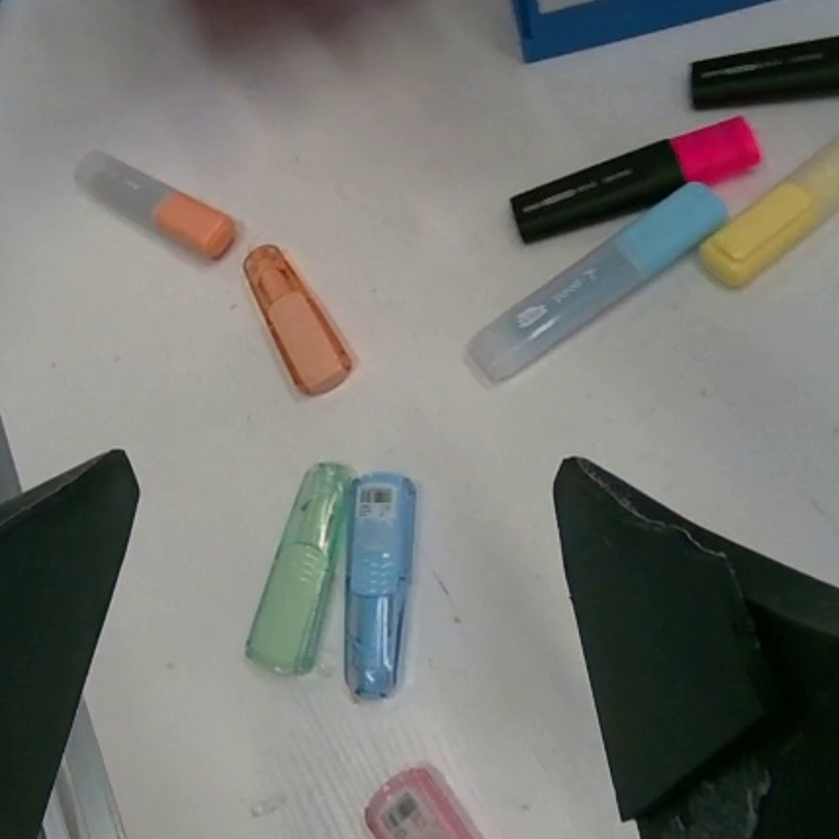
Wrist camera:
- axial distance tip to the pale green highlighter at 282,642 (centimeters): 2.8
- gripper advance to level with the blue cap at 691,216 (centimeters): 17.2
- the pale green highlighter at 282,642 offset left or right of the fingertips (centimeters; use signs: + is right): -3.0
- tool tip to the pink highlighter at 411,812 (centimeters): 17.0
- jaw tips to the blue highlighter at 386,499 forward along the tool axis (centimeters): 7.7
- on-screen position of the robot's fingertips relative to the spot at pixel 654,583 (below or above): above
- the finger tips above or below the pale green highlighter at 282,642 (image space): above
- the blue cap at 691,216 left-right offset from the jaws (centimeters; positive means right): 13.4
